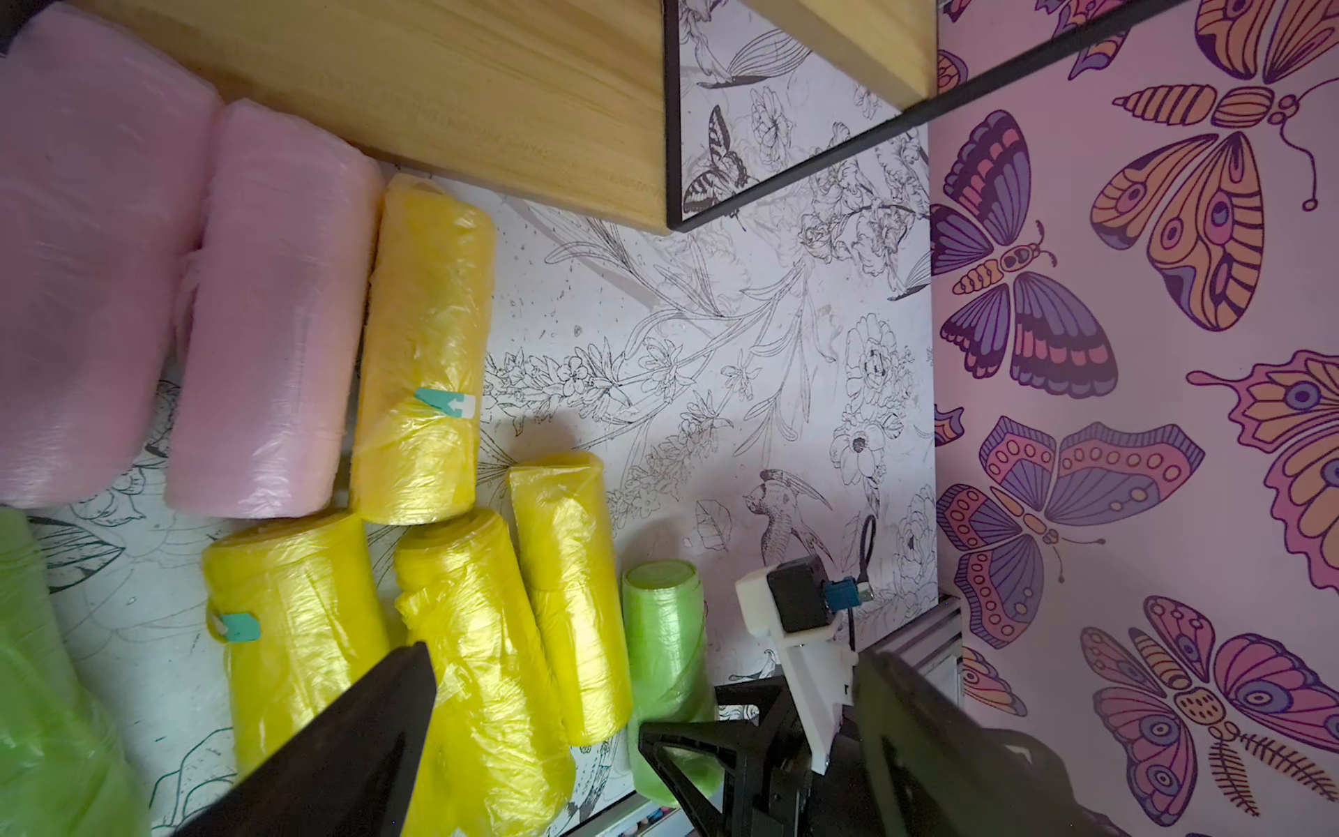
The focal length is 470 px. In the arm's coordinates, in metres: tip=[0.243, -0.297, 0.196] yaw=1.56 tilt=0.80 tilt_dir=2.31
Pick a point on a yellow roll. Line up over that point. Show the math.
Yellow roll: at (429, 303)
Spot straight below the gripper: (454, 545)
Gap right in the picture: about -0.013 m
Gap up in the picture: about 0.098 m
Picture right, in the arm's axes = (cos(yaw), sin(yaw)) = (cos(1.56), sin(1.56)) = (0.011, 1.000)
Picture up, in the arm's axes = (-sin(yaw), cos(yaw)) = (-1.000, 0.011)
Move = gap right * picture right + gap up * picture up = -0.013 * (0.011, 1.000) + 0.098 * (-1.000, 0.011) = (-0.098, -0.012) m
New position = tip + move = (0.243, -0.297) + (-0.098, -0.012) = (0.145, -0.309) m
Distance to move = sqrt((-0.098)^2 + (-0.012)^2) = 0.099 m
Lined up to begin with (within 0.02 m)? 0.099 >= 0.02, so no
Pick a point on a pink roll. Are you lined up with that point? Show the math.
Pink roll: at (276, 280)
Spot straight below the gripper: (454, 545)
Gap right in the picture: about -0.064 m
Gap up in the picture: about 0.098 m
Picture right, in the arm's axes = (cos(yaw), sin(yaw)) = (cos(1.56), sin(1.56)) = (0.011, 1.000)
Picture up, in the arm's axes = (-sin(yaw), cos(yaw)) = (-1.000, 0.011)
Move = gap right * picture right + gap up * picture up = -0.064 * (0.011, 1.000) + 0.098 * (-1.000, 0.011) = (-0.099, -0.063) m
New position = tip + move = (0.243, -0.297) + (-0.099, -0.063) = (0.144, -0.360) m
Distance to move = sqrt((-0.099)^2 + (-0.063)^2) = 0.117 m
Lined up (within 0.02 m)? 0.117 >= 0.02, so no
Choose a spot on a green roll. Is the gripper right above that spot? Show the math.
Green roll: at (662, 585)
Spot straight below the gripper: (454, 545)
Gap right in the picture: about 0.121 m
Gap up in the picture: about -0.040 m
Picture right, in the arm's axes = (cos(yaw), sin(yaw)) = (cos(1.56), sin(1.56)) = (0.011, 1.000)
Picture up, in the arm's axes = (-sin(yaw), cos(yaw)) = (-1.000, 0.011)
Move = gap right * picture right + gap up * picture up = 0.121 * (0.011, 1.000) + (-0.040) * (-1.000, 0.011) = (0.041, 0.121) m
New position = tip + move = (0.243, -0.297) + (0.041, 0.121) = (0.284, -0.176) m
Distance to move = sqrt(0.041^2 + 0.121^2) = 0.128 m
Lined up (within 0.02 m)? 0.128 >= 0.02, so no
